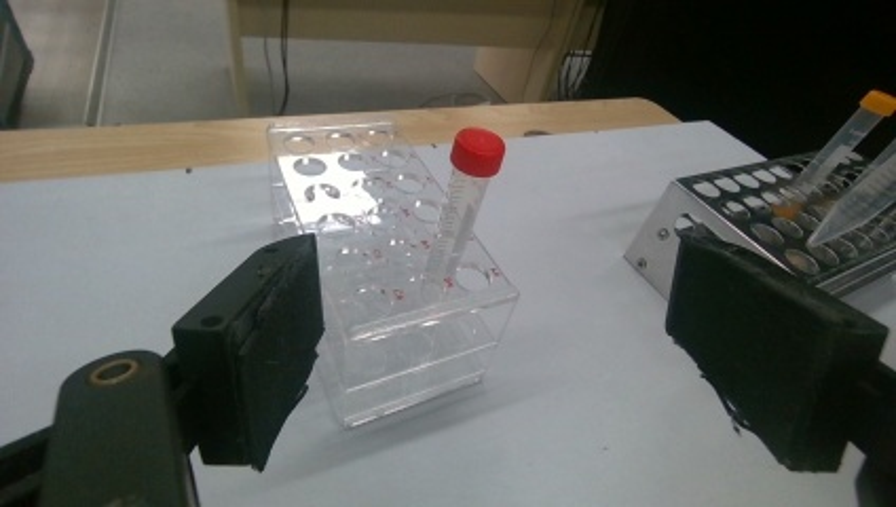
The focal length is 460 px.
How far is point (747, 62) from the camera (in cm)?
105.9
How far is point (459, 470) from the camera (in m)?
0.213
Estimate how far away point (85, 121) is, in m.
1.434
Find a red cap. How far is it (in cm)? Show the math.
Location: (476, 151)
Edges: (455, 145), (501, 160)
Apparent size = sqrt((501 - 455)^2 + (160 - 145)^2) = 48 px
Real size: about 1.9 cm
Distance = focal length * real size / apparent size = 460 * 1.9 / 48 = 18.2 cm
